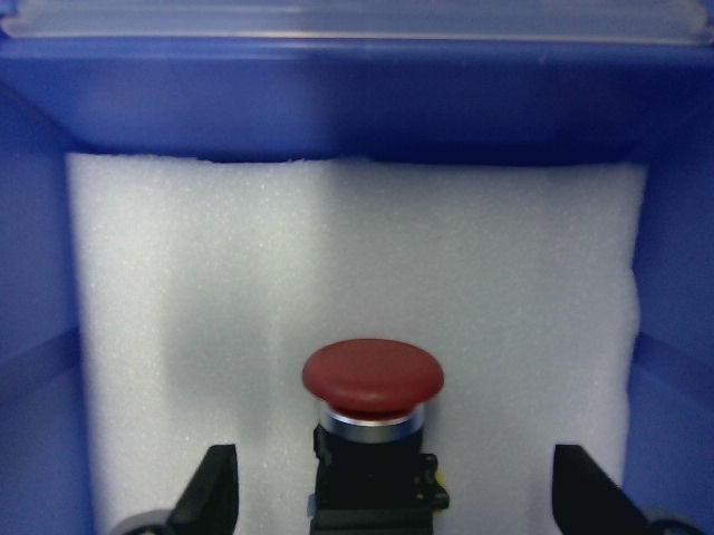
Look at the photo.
Q1. sideways offset the red cap at (368,378) vs gripper
I need it in m. Answer in a sentence.
A1. The left/right gap between the gripper fingers and the red cap at (368,378) measures 0.010 m to the left.

Q2. Vertical misalignment, gripper frame, to the red cap at (368,378): how much and which way? I need it in m. Answer in a sentence.
A2. In the gripper's frame, the red cap at (368,378) sits relative to its pointing line, up or down, at 0.033 m up.

